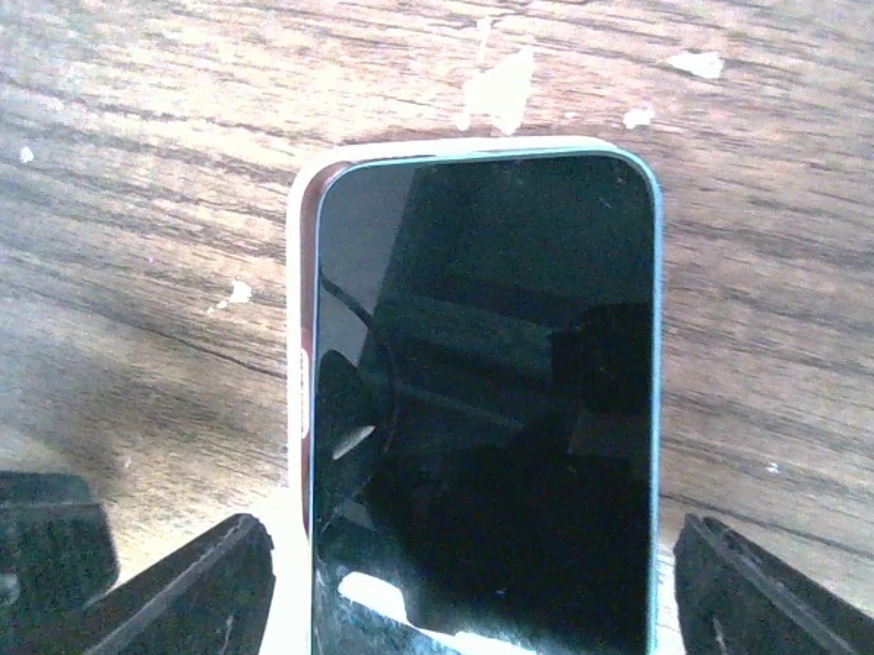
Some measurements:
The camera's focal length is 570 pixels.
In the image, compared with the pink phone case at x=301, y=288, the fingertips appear lower.
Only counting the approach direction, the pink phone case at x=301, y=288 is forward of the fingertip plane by 5.4 centimetres.
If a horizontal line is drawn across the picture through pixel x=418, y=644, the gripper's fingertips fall above it.
